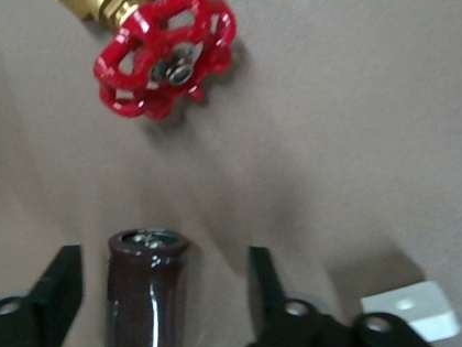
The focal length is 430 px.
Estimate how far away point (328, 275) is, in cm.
15.5
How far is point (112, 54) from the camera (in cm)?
12.3
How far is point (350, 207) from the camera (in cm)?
15.3
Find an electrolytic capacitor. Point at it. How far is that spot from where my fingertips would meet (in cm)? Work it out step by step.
Where the fingertips would meet: at (163, 280), depth ≈ 16.4 cm
Electrolytic capacitor: at (147, 302), depth ≈ 14.5 cm
Ahead = object depth - fingertip depth = 14.5 - 16.4 = -1.9 cm
Right of the fingertips ≈ -0.4 cm
Down from the fingertips ≈ 0.0 cm
Straight-line distance = √(ahead² + right² + down²) = √((-1.9)² + (-0.4)² + 0.0²) = 1.9 cm
